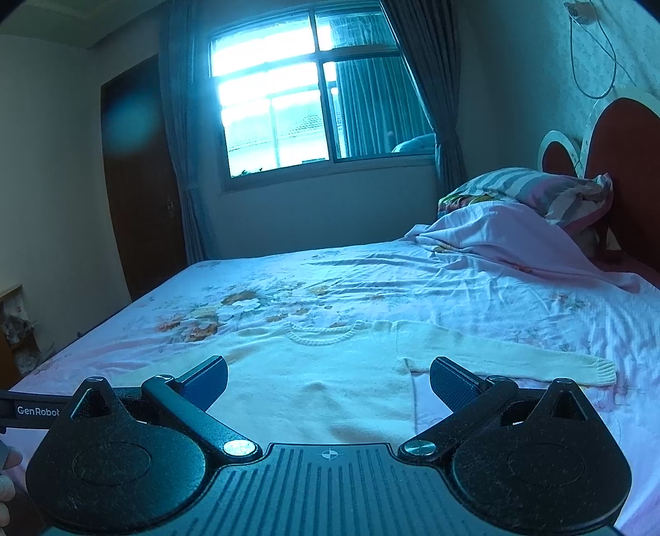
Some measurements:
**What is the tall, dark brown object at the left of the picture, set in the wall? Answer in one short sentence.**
It is a closed door.

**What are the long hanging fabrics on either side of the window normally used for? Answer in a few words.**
Blocking light and giving privacy

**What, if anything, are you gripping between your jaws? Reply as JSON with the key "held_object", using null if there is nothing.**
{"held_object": null}

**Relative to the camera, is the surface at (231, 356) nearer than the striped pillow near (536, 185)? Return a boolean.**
True

